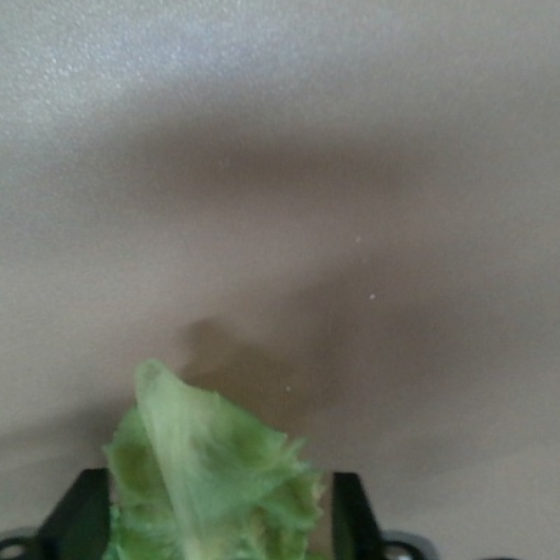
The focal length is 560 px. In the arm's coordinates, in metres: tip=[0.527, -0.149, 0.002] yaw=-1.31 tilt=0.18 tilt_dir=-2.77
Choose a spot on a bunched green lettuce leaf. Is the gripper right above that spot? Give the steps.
Bunched green lettuce leaf: at (206, 496)
Going straight down, the gripper lands at: (223, 498)
Error right in the image ≈ -0.004 m
Error up in the image ≈ 0.016 m
Image right, in the arm's axes = (cos(yaw), sin(yaw)) = (cos(-1.31), sin(-1.31)) = (0.258, -0.966)
Image up, in the arm's axes = (-sin(yaw), cos(yaw)) = (0.966, 0.258)
Move = error right × image right + error up × image up = -0.004 × (0.258, -0.966) + 0.016 × (0.966, 0.258) = (0.014, 0.008) m
Goal = tip + move = (0.527, -0.149) + (0.014, 0.008) = (0.541, -0.141) m
Length of the move = √(0.014² + 0.008²) = 0.016 m
Lined up (within 0.02 m)? 0.016 < 0.02, so yes
